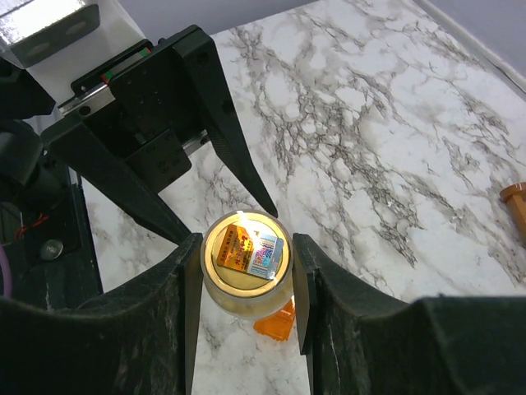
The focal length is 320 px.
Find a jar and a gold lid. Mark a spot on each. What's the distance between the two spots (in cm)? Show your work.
Jar: pixel (245, 248), depth ≈ 13.5 cm
Gold lid: pixel (240, 284), depth ≈ 13.0 cm
Offset in the image plane ≈ 1.4 cm
Depth offset = 13.5 - 13.0 = 0.5 cm
Total distance = √(offset in the image plane² + depth offset²) = √(1.4² + 0.5²) = 1.5 cm
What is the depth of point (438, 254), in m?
0.411
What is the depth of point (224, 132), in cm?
20.2
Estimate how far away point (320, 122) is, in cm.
51.8
